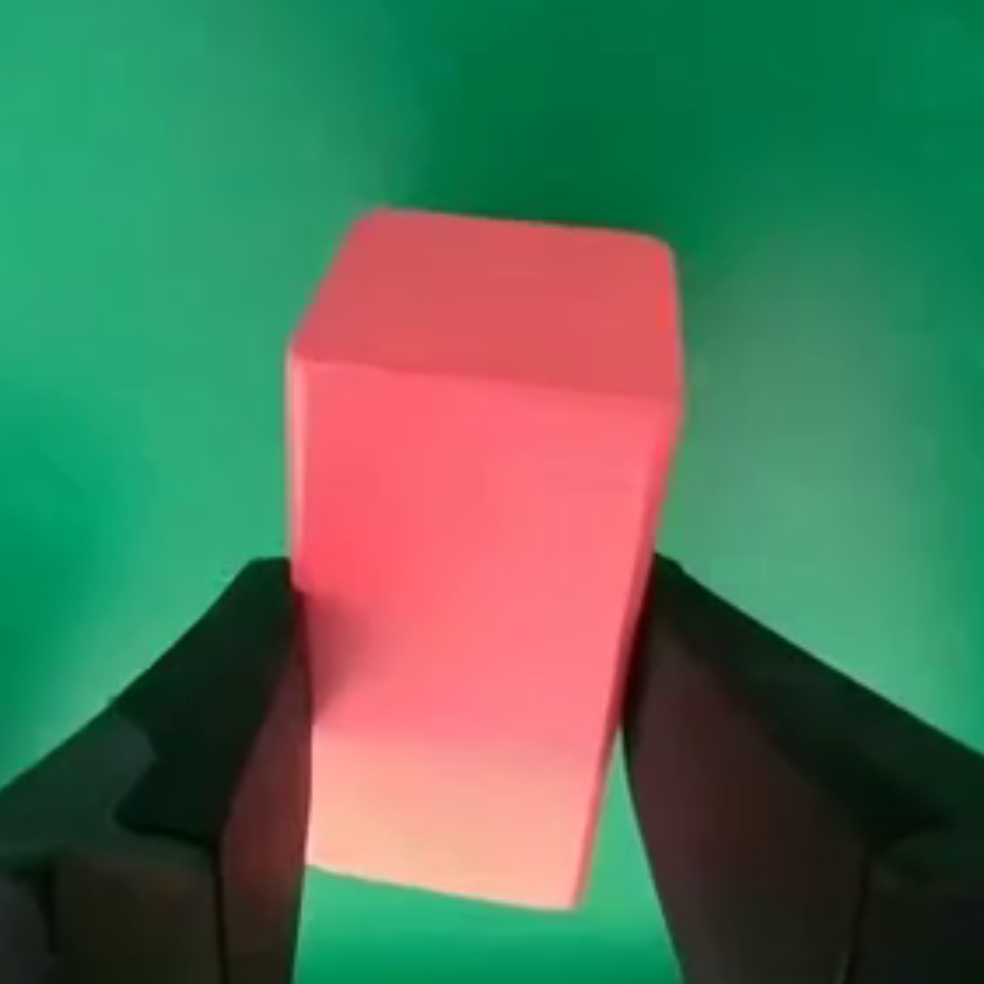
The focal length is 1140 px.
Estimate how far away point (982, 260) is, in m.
0.118
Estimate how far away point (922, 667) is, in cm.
14.9
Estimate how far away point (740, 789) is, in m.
0.079
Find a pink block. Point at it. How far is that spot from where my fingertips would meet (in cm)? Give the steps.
Where the fingertips would meet: at (489, 613), depth ≈ 11.0 cm
Pink block: at (488, 355), depth ≈ 8.9 cm
Ahead = object depth − fingertip depth = 8.9 − 11.0 = -2.1 cm
Right of the fingertips ≈ -0.2 cm
Down from the fingertips ≈ -2.4 cm
Distance = √(ahead² + right² + down²) = √((-2.1)² + (-0.2)² + (-2.4)²) = 3.2 cm
